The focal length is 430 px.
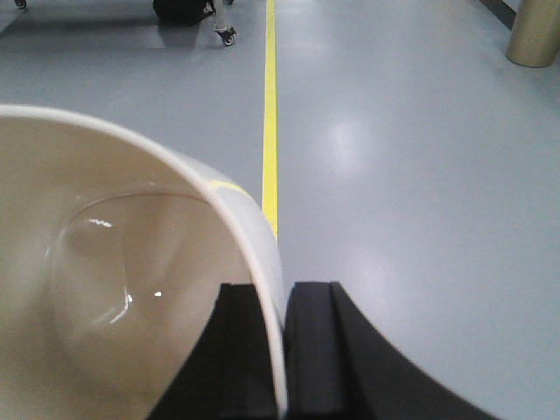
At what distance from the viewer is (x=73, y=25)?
8.751ft

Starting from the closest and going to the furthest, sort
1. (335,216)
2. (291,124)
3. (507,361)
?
(507,361)
(335,216)
(291,124)

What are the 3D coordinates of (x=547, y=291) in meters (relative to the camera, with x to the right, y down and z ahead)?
(0.762, 0.276, 1.250)

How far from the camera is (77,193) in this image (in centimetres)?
18.5

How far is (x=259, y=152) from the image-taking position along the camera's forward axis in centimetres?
174.4

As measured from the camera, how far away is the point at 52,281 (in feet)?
0.64

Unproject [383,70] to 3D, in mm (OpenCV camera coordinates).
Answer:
(532, -641, 2239)

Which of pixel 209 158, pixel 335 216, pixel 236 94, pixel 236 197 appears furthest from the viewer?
pixel 236 94

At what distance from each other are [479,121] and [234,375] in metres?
2.03

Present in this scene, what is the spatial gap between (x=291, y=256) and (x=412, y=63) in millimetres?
1437

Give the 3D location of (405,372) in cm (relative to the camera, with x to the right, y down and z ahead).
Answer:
(2.3, 3.3, 8.1)

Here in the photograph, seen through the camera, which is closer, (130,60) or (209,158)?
(209,158)

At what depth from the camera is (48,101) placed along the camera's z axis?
202.6 cm

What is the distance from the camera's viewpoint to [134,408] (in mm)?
196

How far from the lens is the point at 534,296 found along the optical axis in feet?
4.07

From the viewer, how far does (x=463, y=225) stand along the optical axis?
1.44 m

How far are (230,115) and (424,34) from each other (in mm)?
1353

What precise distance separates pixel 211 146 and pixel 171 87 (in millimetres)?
542

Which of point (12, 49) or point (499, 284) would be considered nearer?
point (499, 284)

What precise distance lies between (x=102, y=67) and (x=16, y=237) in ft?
7.68

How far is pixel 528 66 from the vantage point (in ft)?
7.02

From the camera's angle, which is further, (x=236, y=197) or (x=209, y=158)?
(x=209, y=158)

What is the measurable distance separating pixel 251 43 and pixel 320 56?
1.365ft
